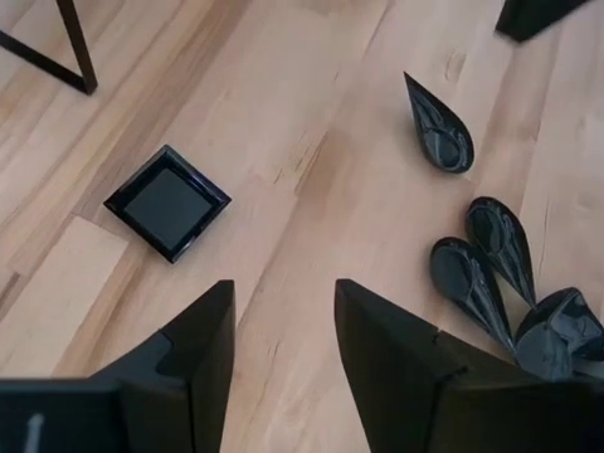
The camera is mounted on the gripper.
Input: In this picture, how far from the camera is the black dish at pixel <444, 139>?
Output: 34.5 centimetres
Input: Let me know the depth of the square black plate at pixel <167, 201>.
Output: 28.9 centimetres
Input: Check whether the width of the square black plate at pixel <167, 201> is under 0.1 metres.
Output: Yes
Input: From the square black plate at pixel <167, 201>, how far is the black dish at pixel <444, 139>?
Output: 23.8 centimetres
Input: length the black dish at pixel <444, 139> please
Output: 7.7 centimetres
